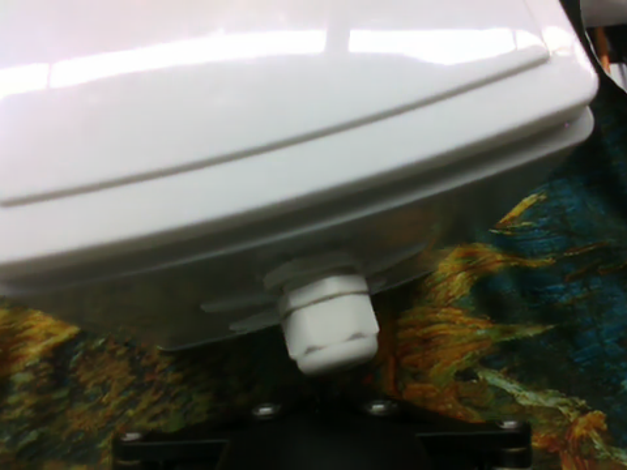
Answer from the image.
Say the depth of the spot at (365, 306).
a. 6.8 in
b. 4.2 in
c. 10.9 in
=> a. 6.8 in
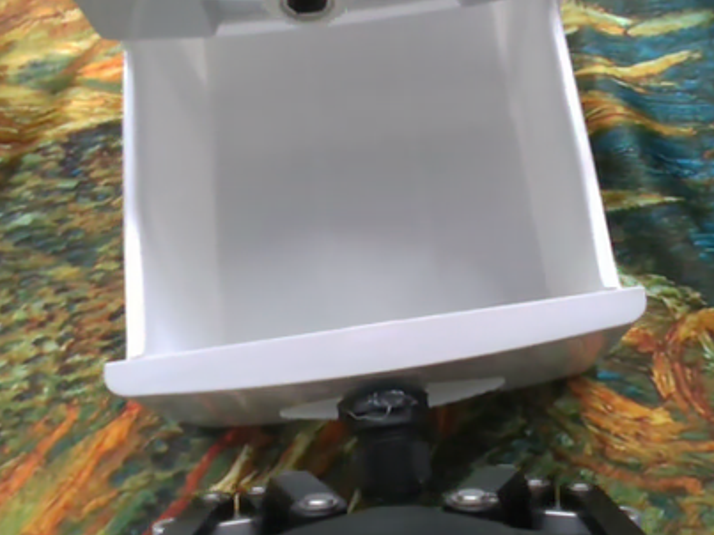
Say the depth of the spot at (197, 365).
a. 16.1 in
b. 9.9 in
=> b. 9.9 in
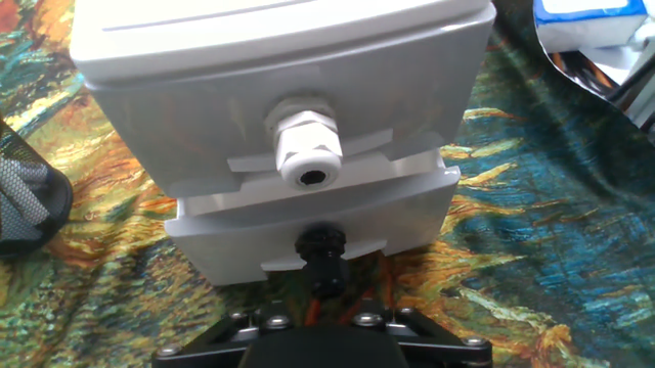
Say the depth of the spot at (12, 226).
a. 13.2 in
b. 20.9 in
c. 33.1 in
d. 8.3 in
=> a. 13.2 in
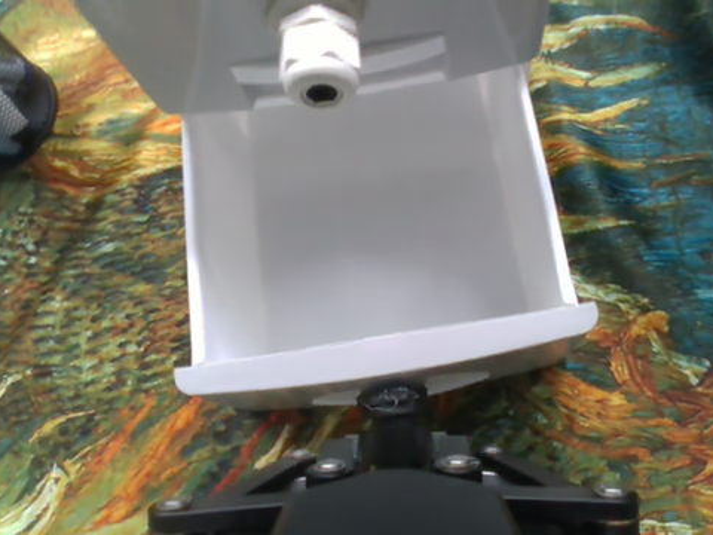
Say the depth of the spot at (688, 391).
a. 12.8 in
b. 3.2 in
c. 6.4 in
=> a. 12.8 in
